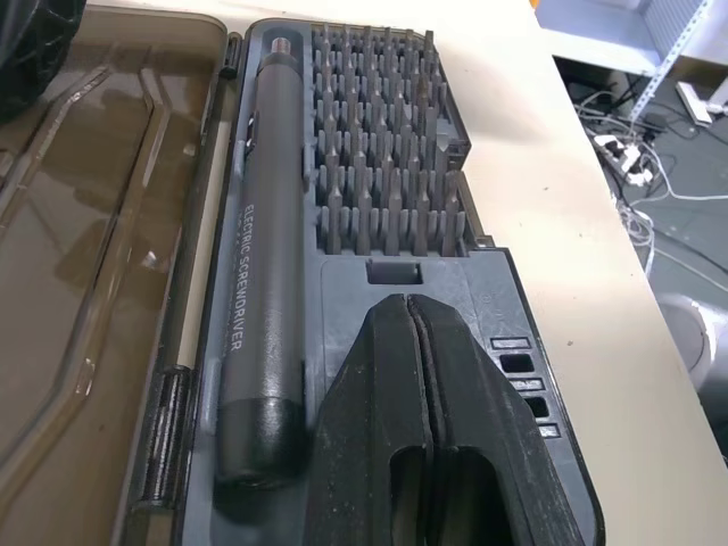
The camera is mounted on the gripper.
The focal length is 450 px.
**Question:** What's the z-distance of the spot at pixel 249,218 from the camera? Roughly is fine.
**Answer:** 0.11 m.

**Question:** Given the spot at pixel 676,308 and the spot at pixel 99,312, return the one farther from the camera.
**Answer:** The spot at pixel 676,308.

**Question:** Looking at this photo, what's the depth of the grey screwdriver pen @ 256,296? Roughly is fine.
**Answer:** 0.10 m.

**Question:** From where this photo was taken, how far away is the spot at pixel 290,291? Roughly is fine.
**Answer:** 0.10 m.

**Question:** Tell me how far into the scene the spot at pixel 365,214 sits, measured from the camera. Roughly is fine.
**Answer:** 0.12 m.

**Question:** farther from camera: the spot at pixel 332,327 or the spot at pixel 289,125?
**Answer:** The spot at pixel 289,125.

